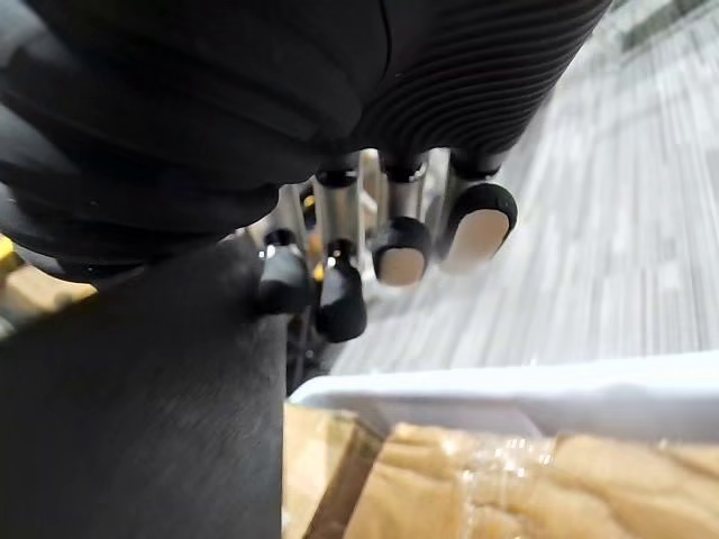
Say which is more distant from the camera: the spot at pixel (636, 201) or the spot at pixel (497, 40).
spot at pixel (636, 201)
I want to know how far the spot at pixel (636, 201) is from the spot at pixel (497, 40). I need it in meters. Number only.
1.135
the spot at pixel (272, 329) or the dark shell near (136, 392) nearer to camera
dark shell near (136, 392)
How far back from the lens is the spot at pixel (478, 43) in meters? Number only.
0.051
Is the spot at pixel (353, 183) more in the foreground than the spot at pixel (196, 241)?
Nope.
Would you say the spot at pixel (412, 146) lies more than 0.042 meters from where the camera is?
Yep.
